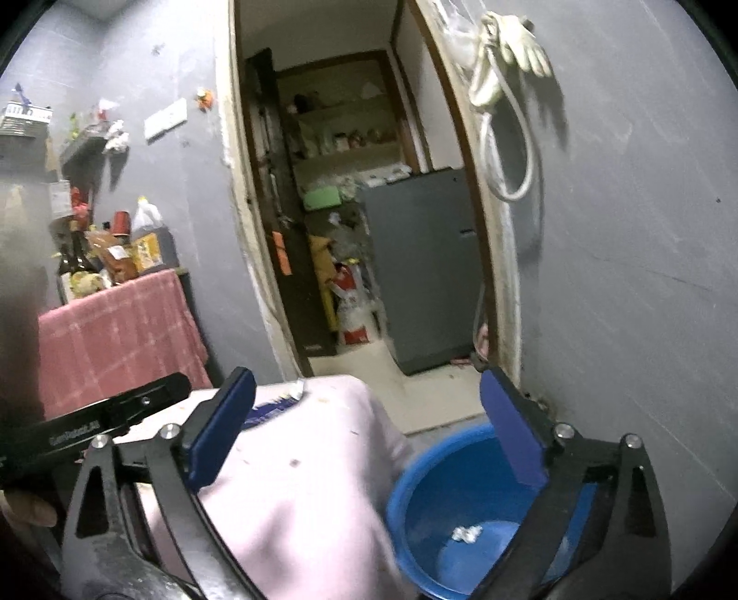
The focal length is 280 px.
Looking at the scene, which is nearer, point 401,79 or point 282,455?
point 282,455

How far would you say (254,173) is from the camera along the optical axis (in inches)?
29.76

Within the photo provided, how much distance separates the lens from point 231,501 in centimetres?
19.9

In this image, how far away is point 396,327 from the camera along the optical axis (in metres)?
1.187

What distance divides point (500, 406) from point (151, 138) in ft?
3.479

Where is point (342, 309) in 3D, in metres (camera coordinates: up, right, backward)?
(-0.095, -0.131, -1.709)

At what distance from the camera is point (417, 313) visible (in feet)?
3.848

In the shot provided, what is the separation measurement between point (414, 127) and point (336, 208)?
798 millimetres

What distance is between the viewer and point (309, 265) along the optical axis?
157.1 centimetres

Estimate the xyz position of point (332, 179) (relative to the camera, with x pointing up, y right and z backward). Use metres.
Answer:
(0.805, -0.222, -1.883)

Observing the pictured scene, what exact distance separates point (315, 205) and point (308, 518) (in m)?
1.766

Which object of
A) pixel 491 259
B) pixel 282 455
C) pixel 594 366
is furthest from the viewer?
pixel 491 259

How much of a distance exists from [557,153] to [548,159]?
4.4cm

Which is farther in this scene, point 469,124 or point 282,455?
point 469,124

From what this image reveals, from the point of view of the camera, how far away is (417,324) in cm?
118.7

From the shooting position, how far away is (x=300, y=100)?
1.720m

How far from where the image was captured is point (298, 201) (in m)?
1.603
